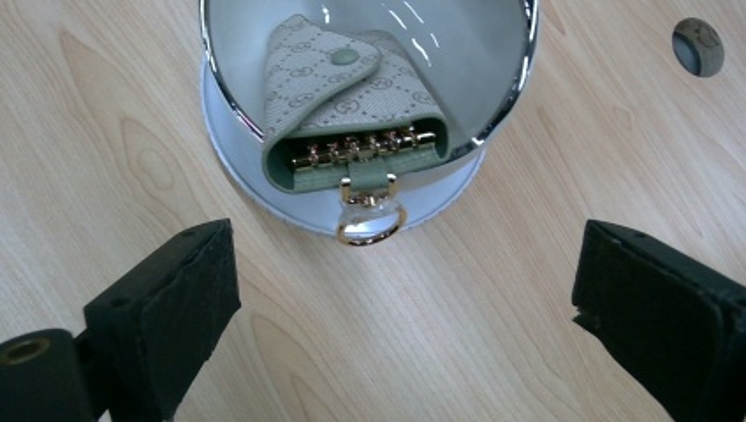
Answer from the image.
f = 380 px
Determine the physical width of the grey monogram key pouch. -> about 5.7 centimetres
